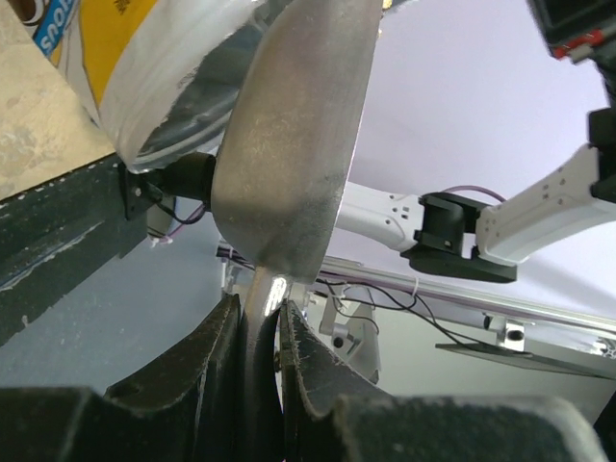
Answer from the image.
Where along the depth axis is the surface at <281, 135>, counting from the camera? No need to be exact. 4 inches
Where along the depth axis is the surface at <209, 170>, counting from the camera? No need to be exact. 20 inches
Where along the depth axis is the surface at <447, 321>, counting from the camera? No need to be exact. 35 inches
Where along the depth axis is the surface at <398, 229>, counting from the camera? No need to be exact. 20 inches
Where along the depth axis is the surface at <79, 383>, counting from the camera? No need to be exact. 17 inches
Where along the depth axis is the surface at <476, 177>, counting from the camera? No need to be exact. 31 inches
